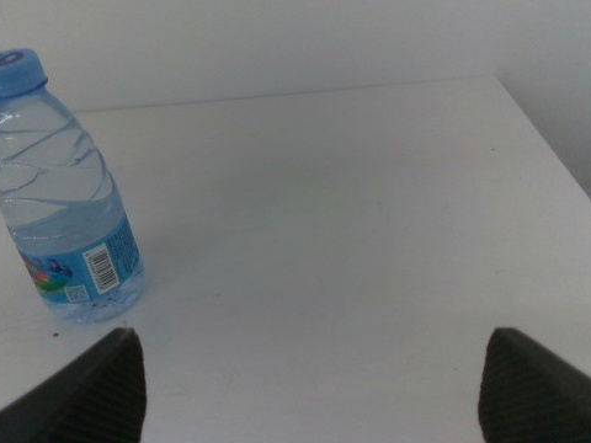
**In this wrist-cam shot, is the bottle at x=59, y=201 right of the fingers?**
No

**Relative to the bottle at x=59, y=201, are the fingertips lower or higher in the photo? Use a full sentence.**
The fingertips are lower in the photo.

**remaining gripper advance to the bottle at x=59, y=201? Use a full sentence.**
Along where the gripper points, the separation between its tips and the bottle at x=59, y=201 is 18.9 cm.

